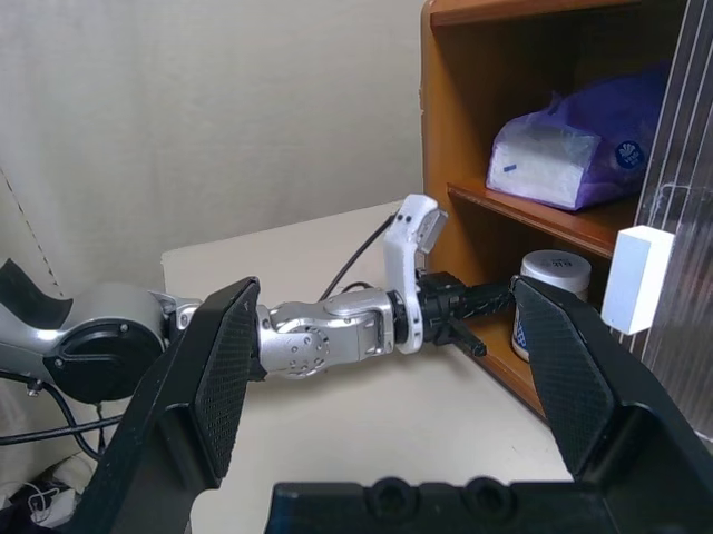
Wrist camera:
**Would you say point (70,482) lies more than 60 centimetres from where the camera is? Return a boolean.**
true

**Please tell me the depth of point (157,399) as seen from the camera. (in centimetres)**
6.8 centimetres

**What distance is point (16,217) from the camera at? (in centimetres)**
80.7 centimetres

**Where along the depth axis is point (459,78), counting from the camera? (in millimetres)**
346 millimetres

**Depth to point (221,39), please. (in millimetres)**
811 millimetres

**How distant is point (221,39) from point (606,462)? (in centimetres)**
91.4 centimetres

